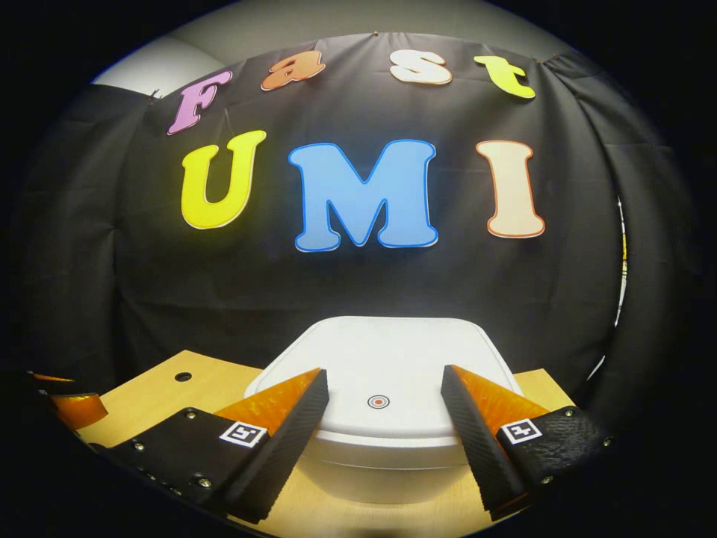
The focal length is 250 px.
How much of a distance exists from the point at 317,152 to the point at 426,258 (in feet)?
1.264

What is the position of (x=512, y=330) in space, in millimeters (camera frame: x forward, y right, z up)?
(503, 393, -181)

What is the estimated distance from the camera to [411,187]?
0.492 m

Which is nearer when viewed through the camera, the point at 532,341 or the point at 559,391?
the point at 559,391

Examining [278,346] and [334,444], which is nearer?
[334,444]

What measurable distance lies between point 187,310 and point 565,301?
1.135 meters

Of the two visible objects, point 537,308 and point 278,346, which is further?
point 278,346

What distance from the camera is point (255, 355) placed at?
24.51 inches

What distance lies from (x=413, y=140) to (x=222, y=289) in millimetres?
656

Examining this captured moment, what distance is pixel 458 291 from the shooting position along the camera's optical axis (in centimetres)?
51.6

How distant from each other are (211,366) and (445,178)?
822mm

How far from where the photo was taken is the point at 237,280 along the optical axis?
583 mm

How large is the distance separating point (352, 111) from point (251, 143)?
0.909 ft

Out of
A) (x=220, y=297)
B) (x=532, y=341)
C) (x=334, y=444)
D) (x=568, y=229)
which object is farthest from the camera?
(x=220, y=297)

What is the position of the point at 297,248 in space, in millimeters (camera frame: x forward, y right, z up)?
(550, -145, 55)

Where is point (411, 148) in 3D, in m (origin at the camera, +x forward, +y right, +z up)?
(0.475, 0.112, 0.316)

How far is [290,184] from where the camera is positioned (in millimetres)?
524

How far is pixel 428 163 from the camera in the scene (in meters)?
0.477

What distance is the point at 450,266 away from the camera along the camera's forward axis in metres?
0.511

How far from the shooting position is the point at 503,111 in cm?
41.6

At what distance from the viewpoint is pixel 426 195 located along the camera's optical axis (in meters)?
0.491

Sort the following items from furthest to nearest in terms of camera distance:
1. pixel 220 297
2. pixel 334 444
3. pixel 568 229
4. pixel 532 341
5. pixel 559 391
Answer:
pixel 220 297 > pixel 532 341 > pixel 568 229 > pixel 559 391 > pixel 334 444

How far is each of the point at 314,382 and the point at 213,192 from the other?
2.077 feet
